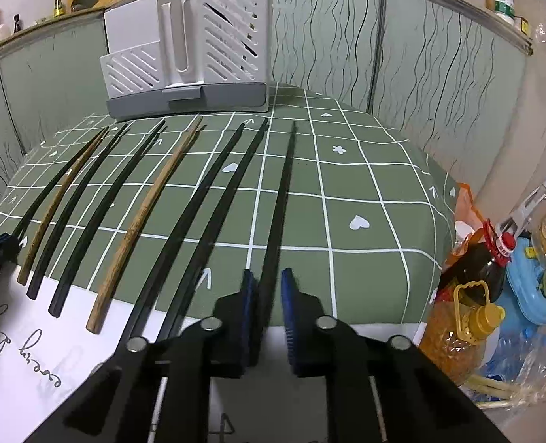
(1) Is the camera closer to the white slotted utensil holder at 189,55 than to the surface at 329,178? True or false?
Solution: false
(2) What's the z-distance of the surface at 195,72 from the camera? I need it in cm. No need to be exact. Just the number.
Solution: 26
(3) Estimate the real-world distance between the surface at 250,410 and the white slotted utensil holder at 189,55. I need it in cm. No need to be exact. Just the number.
Solution: 34
(4) Estimate the camera's range to the surface at 334,179. I need it in cm. No need to be exact. Just the number.
Solution: 19
